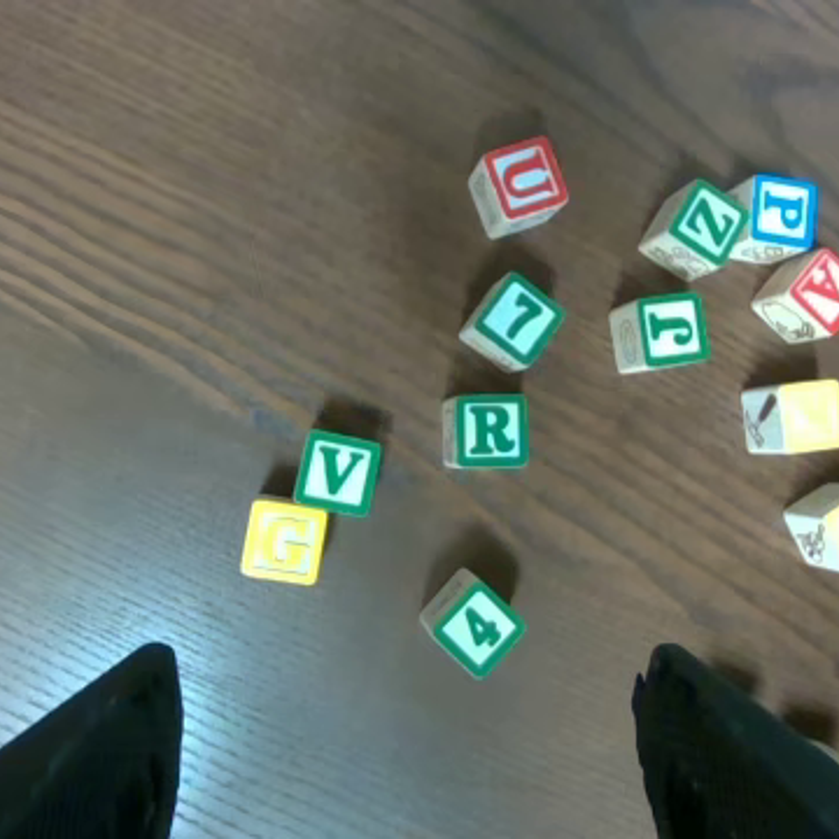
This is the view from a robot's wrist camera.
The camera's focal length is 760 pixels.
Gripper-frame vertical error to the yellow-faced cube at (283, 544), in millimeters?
The gripper should go 104 millimeters down.
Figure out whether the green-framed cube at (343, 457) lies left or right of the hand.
Left, as far as I can tell.
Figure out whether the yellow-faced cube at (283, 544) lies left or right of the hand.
Left, as far as I can tell.
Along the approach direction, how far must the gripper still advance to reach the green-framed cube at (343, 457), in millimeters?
About 196 millimeters along the axis.
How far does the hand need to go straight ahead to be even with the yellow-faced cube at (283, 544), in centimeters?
17.7 centimeters ahead.
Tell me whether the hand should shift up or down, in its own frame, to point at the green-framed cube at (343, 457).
Go down.
